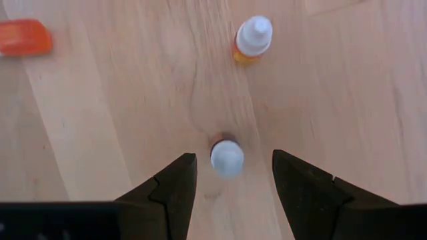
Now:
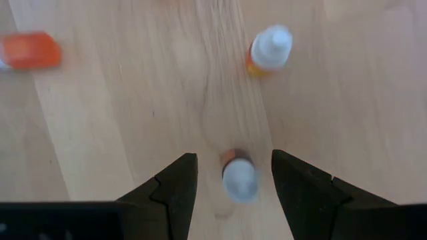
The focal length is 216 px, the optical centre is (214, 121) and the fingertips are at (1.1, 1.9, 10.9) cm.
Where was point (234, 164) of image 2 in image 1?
[221, 146]
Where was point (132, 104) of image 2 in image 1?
[123, 91]
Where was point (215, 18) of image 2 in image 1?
[202, 6]
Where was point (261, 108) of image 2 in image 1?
[246, 94]
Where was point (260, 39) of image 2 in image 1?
[244, 27]
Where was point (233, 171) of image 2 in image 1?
[221, 152]
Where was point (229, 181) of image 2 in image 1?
[217, 161]
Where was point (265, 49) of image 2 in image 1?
[248, 37]
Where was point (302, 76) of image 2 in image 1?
[284, 63]
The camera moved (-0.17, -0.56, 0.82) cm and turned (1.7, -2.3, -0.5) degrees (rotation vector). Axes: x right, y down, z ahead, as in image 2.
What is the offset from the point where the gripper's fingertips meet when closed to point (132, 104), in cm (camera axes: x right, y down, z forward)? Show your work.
Match in image 1: (123, 91)
Lens distortion: small
With the camera's turn undone = (123, 91) rotated by (-1.7, 2.3, 0.5) degrees = (134, 97)
Parallax in y = 97 - 104 = -7 px, too small to triangulate
Estimated depth ≈ 13.5 cm
Right of the camera = (x - centre x) * depth / focal length = (132 - 214) * 13.5 / 216 = -5.1 cm
Down from the camera = (y - centre y) * depth / focal length = (104 - 121) * 13.5 / 216 = -1.1 cm
From the fingertips = (right, down, depth) - fingertips = (-5.1, -1.1, 13.5) - (1.1, 1.9, 10.9) = (-6.2, -3.0, 2.6) cm
Between the fingers? no
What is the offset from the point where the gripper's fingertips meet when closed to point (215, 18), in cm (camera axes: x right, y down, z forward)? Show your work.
Match in image 1: (202, 6)
Lens distortion: small
With the camera's turn undone = (202, 6) rotated by (-1.7, 2.3, 0.5) degrees = (212, 14)
Parallax in y = 14 - 18 = -4 px, too small to triangulate
Estimated depth ≈ 12.9 cm
Right of the camera = (x - centre x) * depth / focal length = (215 - 214) * 12.9 / 216 = 0.1 cm
Down from the camera = (y - centre y) * depth / focal length = (18 - 121) * 12.9 / 216 = -6.2 cm
From the fingertips = (right, down, depth) - fingertips = (0.1, -6.2, 12.9) - (1.1, 1.9, 10.9) = (-1.0, -8.1, 2.0) cm
Between the fingers? no
